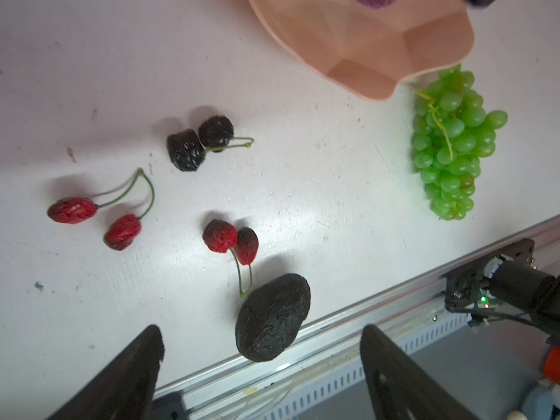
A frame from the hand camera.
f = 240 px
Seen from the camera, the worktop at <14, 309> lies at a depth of 17.6 cm.
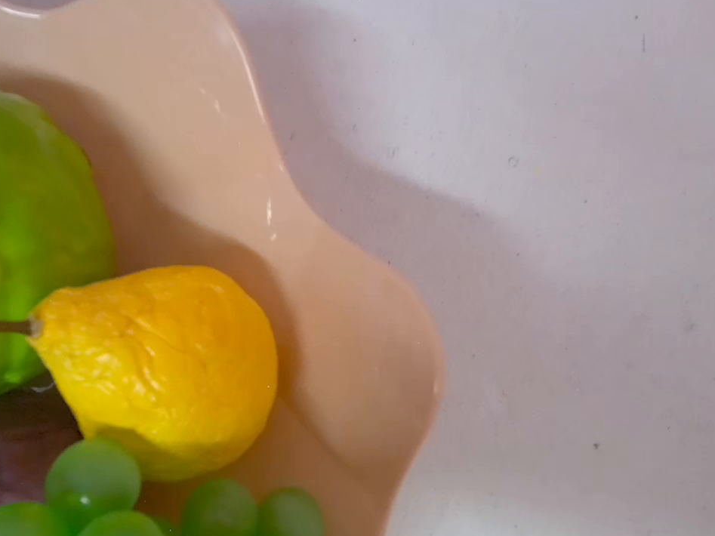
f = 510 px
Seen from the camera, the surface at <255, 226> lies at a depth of 13.8 cm.
